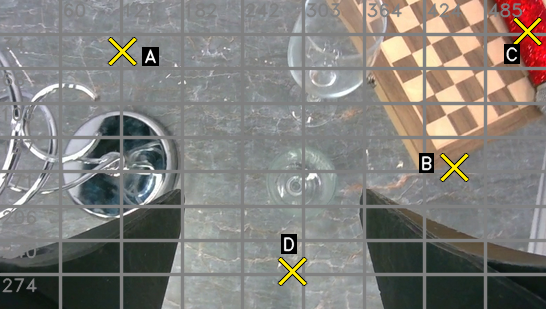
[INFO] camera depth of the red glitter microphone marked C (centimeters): 37.1
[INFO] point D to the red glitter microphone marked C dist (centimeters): 41.8
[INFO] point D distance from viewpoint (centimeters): 38.2
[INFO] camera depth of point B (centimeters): 39.8
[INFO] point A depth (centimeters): 42.4
